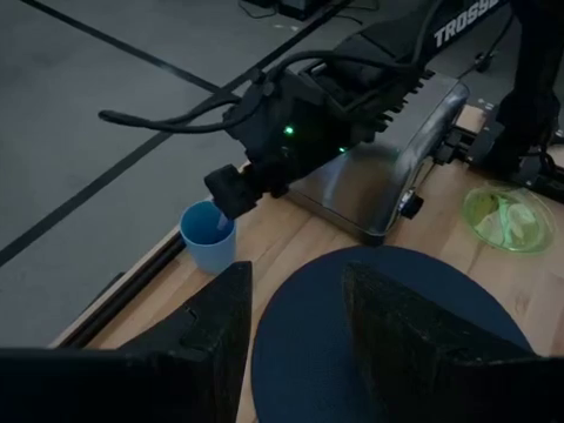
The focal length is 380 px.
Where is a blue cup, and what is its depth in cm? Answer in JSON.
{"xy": [197, 219], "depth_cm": 55.2}
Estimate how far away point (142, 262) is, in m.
0.59
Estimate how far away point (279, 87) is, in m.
0.34
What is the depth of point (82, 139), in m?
2.03
